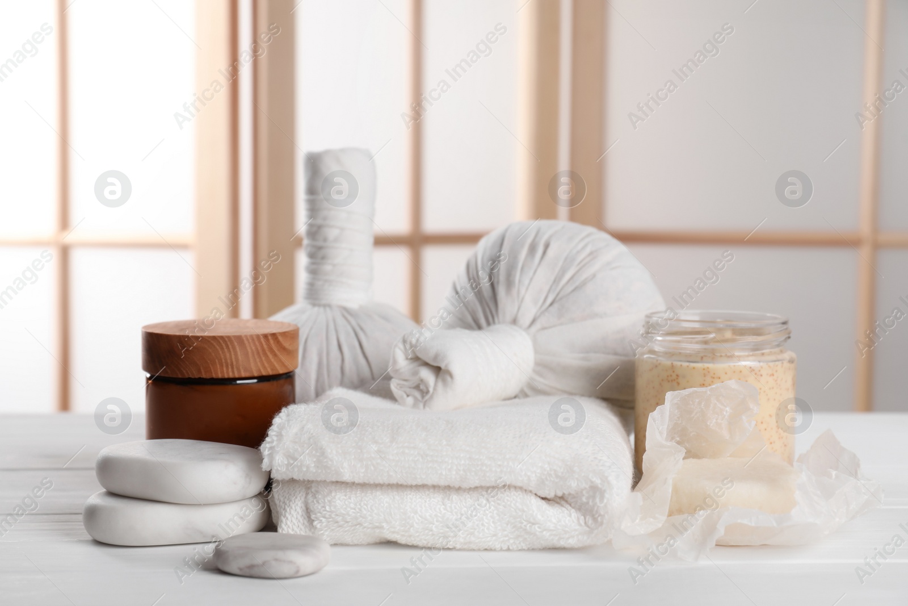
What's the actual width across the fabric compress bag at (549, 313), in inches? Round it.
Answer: 4
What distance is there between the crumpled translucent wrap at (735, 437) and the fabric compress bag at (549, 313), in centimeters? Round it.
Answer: 14
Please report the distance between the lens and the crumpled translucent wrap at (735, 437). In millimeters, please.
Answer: 604
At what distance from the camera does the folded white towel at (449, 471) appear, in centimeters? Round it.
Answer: 54
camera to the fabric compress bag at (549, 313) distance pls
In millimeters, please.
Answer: 692
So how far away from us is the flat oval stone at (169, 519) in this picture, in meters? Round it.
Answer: 0.55
